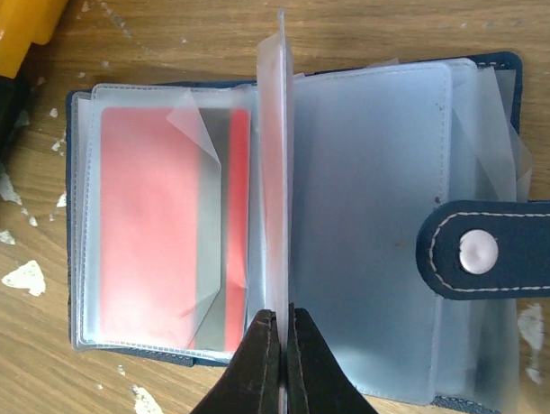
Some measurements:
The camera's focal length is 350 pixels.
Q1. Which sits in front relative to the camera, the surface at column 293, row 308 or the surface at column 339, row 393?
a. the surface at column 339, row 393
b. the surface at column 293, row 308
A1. a.

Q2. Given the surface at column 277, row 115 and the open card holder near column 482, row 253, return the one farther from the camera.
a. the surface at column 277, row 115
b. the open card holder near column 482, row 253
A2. a.

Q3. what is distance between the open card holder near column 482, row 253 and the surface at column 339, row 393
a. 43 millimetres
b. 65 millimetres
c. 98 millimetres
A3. a.

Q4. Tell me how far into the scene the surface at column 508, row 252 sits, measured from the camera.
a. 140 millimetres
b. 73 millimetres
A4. b.

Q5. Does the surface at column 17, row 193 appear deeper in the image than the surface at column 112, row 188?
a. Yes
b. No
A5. a.

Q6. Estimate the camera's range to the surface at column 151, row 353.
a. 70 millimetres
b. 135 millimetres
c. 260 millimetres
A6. b.

